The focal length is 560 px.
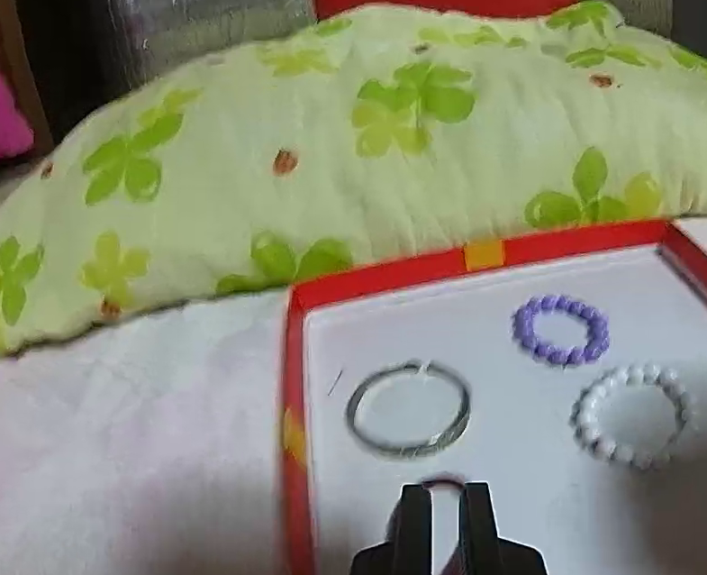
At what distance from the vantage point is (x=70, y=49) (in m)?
0.825

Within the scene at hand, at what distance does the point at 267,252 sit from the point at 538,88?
239mm

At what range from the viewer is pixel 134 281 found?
0.395 meters

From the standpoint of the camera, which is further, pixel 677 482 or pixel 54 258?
pixel 54 258

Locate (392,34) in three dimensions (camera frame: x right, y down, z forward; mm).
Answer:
(32, -266, 538)

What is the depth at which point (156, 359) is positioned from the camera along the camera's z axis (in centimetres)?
36.8

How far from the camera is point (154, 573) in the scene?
22.7 cm

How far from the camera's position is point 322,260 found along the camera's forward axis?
15.32 inches

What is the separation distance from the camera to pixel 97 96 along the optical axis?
904 millimetres

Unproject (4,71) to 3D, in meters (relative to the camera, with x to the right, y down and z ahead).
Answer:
(-0.526, -0.332, 0.657)

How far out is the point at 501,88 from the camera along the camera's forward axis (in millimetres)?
401

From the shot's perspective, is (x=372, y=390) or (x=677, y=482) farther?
(x=372, y=390)

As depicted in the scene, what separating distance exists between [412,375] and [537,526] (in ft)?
0.371

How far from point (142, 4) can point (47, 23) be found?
0.172m

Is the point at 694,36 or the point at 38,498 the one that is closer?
the point at 38,498

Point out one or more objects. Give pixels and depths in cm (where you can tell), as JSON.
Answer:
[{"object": "purple bead bracelet", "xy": [560, 331]}, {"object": "silver bangle", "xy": [407, 409]}, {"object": "white bead bracelet", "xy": [633, 415]}, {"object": "green-flowered pillow", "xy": [381, 146], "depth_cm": 39.3}]

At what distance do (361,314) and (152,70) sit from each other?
79.1cm

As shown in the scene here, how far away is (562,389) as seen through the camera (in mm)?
268
